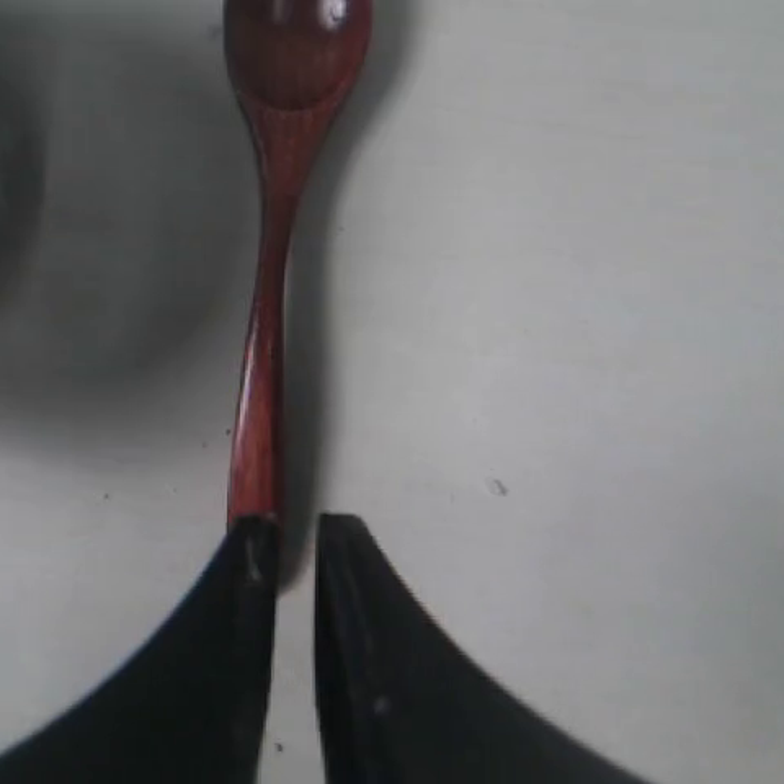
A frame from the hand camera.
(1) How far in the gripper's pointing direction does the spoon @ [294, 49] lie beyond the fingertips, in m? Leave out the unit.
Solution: 0.127
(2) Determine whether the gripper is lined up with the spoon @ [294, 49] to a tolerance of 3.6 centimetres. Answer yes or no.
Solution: No
